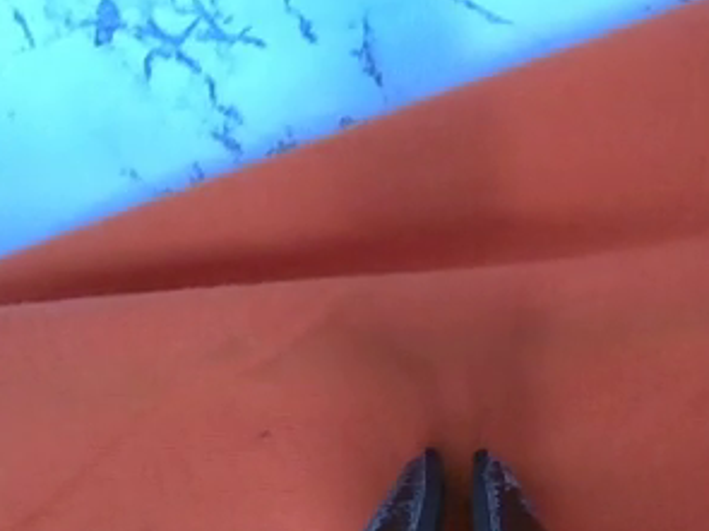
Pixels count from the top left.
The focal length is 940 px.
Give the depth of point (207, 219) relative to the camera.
~5.9 inches

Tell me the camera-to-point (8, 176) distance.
~6.1 inches

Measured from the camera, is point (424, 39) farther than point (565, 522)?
Yes

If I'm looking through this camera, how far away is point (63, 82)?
~6.0 inches

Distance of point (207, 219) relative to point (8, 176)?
~1.3 inches

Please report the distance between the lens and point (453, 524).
~5.7 inches

